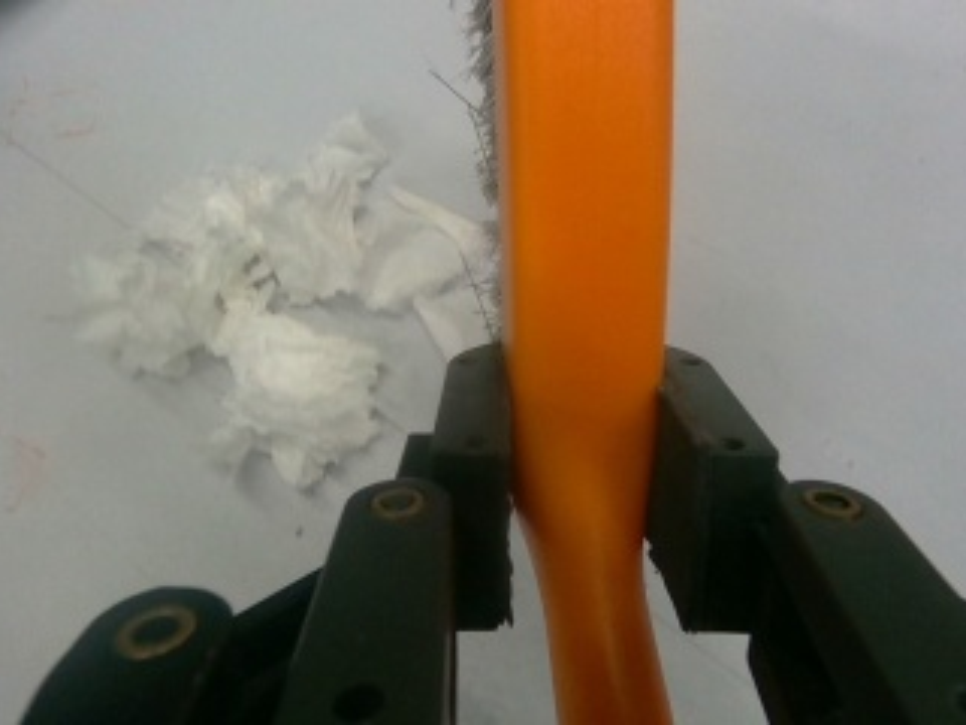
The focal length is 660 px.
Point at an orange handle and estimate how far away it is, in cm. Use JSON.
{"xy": [584, 49], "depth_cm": 8.2}
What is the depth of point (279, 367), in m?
0.234
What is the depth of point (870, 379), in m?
0.200
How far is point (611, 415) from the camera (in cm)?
9.1
